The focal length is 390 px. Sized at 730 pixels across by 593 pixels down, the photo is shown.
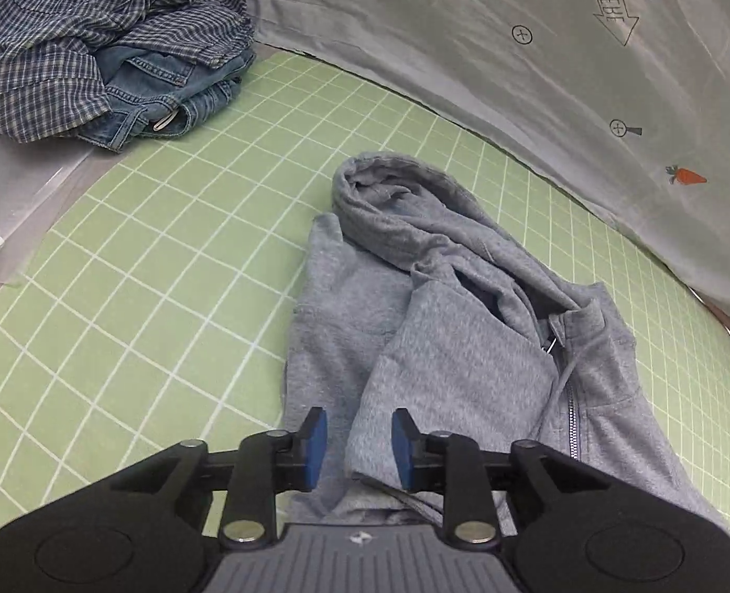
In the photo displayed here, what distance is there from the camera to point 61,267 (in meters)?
0.246

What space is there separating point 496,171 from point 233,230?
1.167 feet

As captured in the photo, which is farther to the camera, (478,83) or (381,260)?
(478,83)

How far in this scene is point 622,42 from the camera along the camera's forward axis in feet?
1.115

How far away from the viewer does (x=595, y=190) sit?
533 millimetres

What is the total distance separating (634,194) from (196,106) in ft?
2.069

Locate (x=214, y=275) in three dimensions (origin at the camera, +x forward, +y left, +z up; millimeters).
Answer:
(286, 116, 17)

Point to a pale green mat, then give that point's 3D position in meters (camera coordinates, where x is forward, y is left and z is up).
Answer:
[161, 269], at (0.274, 0.157, 0.023)

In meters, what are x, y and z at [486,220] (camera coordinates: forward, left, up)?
(0.368, -0.120, 0.076)

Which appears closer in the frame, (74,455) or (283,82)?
(74,455)

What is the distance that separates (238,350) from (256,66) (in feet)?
1.393

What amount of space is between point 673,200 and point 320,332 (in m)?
0.603

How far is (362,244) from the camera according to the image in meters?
0.320

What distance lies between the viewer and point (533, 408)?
24.4 centimetres

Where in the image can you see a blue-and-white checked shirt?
(72, 23)

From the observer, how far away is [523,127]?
0.523 m

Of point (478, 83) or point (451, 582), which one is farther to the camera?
point (478, 83)

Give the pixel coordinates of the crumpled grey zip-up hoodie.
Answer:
(465, 342)

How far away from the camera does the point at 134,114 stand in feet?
1.000

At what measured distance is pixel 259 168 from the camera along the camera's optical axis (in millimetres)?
359
